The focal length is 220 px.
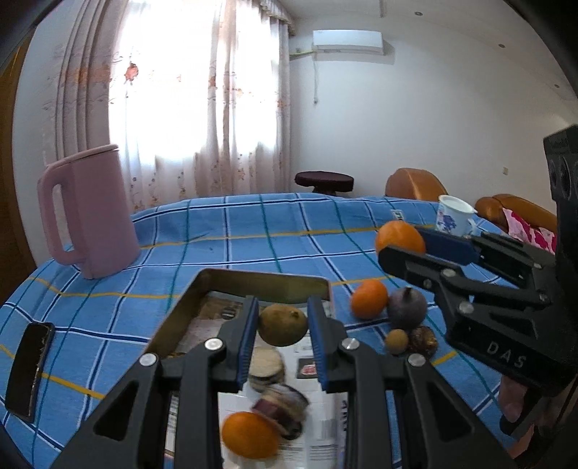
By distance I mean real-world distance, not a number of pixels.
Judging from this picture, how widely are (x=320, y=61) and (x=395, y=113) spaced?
1.069 meters

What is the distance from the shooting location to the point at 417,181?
1.239 meters

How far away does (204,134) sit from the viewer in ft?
3.942

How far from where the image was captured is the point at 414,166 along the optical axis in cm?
208.0

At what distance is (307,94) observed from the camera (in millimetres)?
2135

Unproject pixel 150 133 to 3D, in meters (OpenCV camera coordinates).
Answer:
(-0.666, -0.573, 0.862)

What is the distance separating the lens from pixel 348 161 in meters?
2.341

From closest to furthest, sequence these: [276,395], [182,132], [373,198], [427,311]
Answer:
[276,395]
[427,311]
[373,198]
[182,132]

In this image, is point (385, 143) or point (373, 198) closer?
point (373, 198)

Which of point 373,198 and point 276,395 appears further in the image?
point 373,198

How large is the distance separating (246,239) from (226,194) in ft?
4.020

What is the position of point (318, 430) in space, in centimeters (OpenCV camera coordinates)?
(2.7, 13.9, 12.2)

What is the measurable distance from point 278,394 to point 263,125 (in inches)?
86.59

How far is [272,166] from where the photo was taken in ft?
6.993

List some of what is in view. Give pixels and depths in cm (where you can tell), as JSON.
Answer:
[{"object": "small brown fruit", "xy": [396, 341], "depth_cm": 17.9}, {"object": "stool", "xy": [323, 180], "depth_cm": 200.2}, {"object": "pink kettle", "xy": [86, 213]}, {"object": "white mug", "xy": [453, 216], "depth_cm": 38.3}, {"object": "purple fruit", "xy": [407, 307], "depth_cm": 19.9}, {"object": "open metal tin", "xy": [260, 283], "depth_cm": 24.4}]

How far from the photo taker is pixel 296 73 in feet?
6.677

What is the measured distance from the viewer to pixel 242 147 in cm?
164.2

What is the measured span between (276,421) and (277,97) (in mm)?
2455
